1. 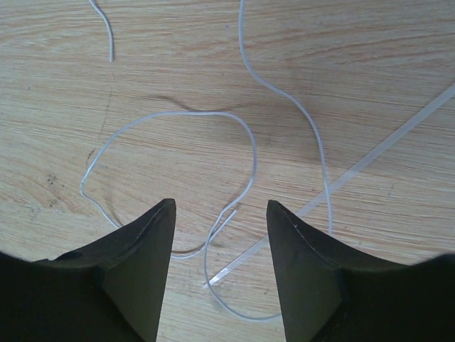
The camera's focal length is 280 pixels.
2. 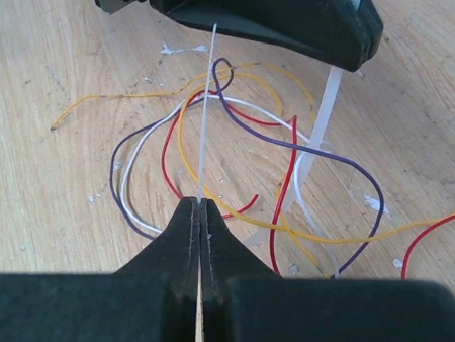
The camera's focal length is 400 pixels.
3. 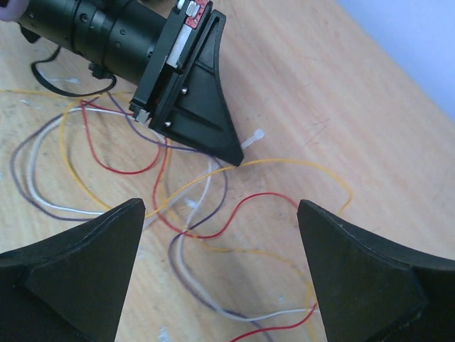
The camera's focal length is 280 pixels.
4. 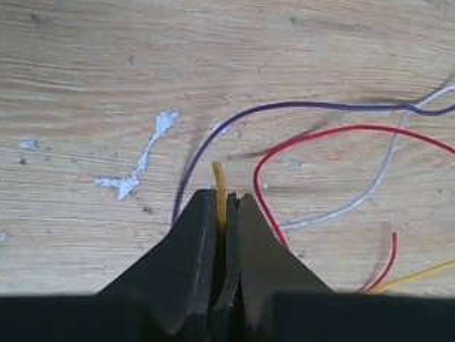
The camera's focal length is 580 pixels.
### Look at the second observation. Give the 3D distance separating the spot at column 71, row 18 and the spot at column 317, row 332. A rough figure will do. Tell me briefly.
40 cm or so.

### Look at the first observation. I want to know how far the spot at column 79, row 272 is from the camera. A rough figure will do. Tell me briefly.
Around 5 cm.

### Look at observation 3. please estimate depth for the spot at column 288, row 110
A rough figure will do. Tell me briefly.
36 cm from the camera.

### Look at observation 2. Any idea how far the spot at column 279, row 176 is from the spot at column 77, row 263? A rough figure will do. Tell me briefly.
Approximately 14 cm.

